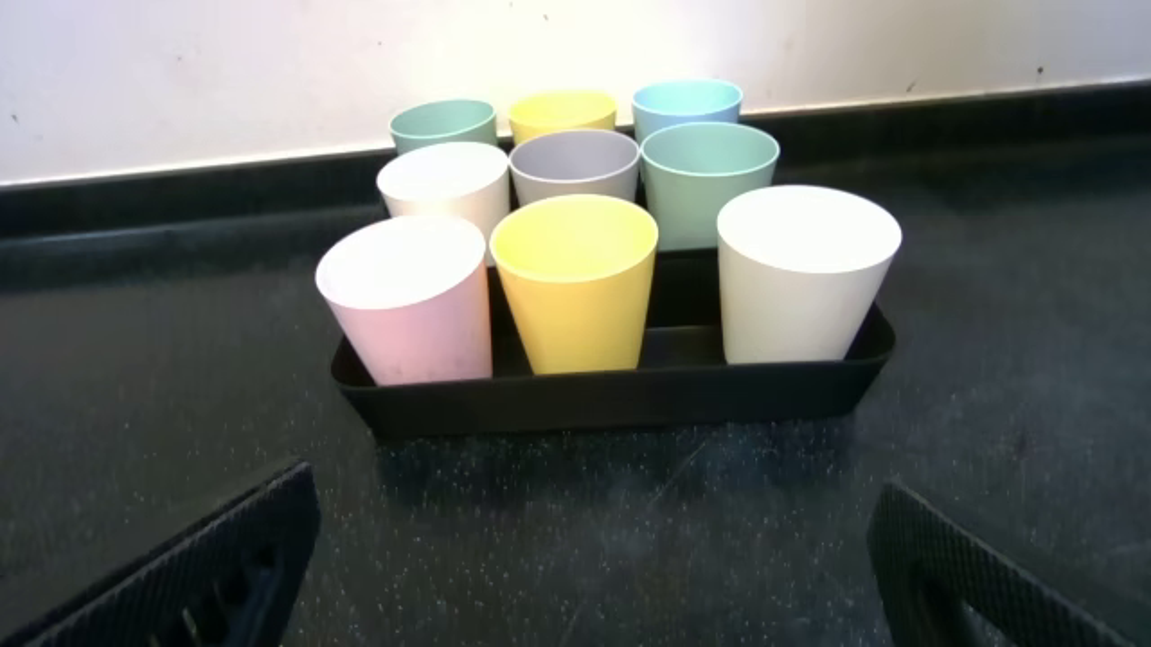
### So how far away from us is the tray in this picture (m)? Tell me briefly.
Close to 0.27 metres.

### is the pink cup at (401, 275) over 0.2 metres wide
no

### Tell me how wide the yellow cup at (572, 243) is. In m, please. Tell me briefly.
About 0.06 metres, judging by the image.

